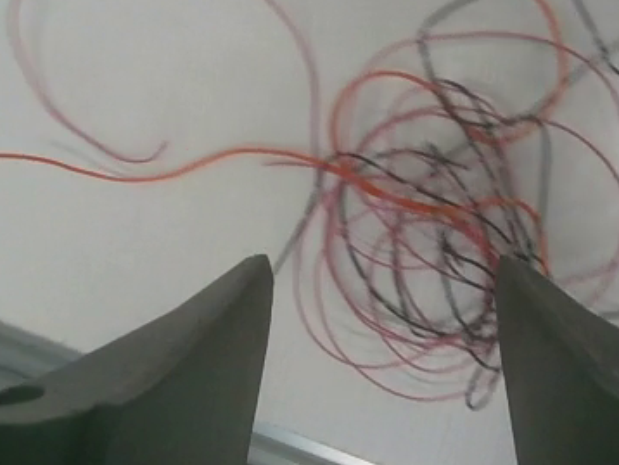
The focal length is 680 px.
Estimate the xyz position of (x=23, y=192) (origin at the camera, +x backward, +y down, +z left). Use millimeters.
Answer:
(-349, -21, 140)

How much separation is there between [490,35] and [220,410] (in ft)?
0.67

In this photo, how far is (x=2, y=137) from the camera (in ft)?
1.14

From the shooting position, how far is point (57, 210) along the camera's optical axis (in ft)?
1.13

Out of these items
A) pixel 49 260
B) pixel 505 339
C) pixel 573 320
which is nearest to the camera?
pixel 573 320

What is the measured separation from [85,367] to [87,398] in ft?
0.05

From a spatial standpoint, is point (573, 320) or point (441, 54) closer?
point (573, 320)

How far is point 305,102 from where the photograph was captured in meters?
0.29

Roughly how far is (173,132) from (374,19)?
10.7cm

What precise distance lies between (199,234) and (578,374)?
0.26 m

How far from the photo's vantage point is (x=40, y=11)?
0.33 m

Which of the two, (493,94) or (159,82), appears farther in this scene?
(159,82)

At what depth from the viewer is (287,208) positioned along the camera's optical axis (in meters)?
0.31

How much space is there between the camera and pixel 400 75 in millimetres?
277

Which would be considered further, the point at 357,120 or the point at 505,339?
the point at 357,120

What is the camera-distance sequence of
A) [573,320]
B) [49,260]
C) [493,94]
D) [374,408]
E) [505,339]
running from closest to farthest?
[573,320], [505,339], [493,94], [374,408], [49,260]

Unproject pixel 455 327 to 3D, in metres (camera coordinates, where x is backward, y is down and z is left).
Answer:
(-0.295, 0.041, -0.065)

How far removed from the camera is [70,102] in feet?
1.09

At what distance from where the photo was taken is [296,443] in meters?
0.33

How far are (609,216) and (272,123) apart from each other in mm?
148

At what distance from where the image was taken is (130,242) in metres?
0.34

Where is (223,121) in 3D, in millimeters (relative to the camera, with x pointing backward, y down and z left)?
(-308, -51, 38)
